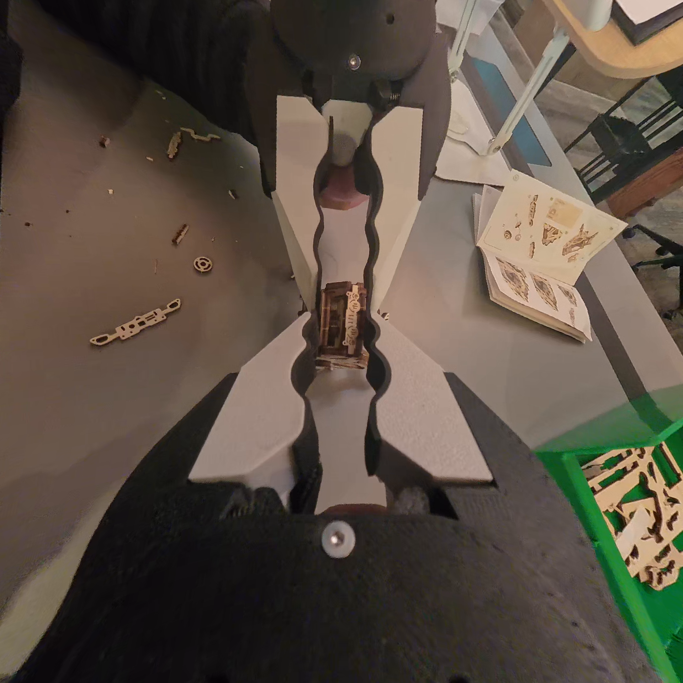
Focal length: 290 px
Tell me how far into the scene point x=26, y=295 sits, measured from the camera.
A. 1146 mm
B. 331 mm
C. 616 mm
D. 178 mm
D.
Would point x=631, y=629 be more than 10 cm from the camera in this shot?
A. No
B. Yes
B.
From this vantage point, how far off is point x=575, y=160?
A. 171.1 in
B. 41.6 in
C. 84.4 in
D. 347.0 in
C.
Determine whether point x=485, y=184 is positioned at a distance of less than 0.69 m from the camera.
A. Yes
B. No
A.
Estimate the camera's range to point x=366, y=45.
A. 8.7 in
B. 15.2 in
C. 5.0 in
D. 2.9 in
C.
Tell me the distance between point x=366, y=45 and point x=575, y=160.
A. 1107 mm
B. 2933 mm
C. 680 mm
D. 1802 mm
B.
